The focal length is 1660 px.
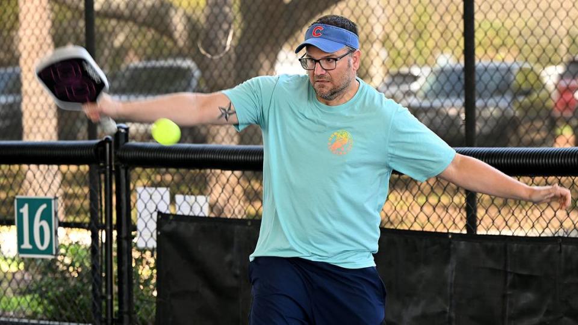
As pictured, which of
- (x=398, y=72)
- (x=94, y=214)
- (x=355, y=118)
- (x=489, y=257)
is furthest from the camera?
(x=398, y=72)

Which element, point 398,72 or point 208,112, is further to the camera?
point 398,72

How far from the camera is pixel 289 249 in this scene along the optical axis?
709cm

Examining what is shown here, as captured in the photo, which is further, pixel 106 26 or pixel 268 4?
pixel 106 26

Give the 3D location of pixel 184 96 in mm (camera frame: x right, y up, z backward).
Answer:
(-450, 284, -7152)

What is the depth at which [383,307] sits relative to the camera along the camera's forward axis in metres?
7.35

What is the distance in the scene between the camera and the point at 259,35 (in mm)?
19953

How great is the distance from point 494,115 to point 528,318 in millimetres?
16806

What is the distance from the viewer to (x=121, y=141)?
394 inches

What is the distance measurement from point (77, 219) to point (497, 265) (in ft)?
41.7

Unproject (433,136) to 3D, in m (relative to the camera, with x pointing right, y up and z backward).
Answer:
(0.63, 0.11, -7.20)

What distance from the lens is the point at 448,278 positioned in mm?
8609

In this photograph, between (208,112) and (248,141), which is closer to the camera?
(208,112)

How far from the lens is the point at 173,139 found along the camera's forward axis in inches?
269

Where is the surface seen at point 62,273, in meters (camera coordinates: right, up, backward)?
(-1.59, -0.78, -11.66)

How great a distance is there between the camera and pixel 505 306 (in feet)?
27.6

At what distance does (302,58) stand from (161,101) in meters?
0.63

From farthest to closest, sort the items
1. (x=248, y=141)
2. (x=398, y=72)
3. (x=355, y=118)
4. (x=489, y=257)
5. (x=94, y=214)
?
(x=398, y=72), (x=248, y=141), (x=94, y=214), (x=489, y=257), (x=355, y=118)

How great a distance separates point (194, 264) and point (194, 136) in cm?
1368

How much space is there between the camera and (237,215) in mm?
17562

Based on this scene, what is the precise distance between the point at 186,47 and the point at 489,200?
5.02 meters

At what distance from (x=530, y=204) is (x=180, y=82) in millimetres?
7949

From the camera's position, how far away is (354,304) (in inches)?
280
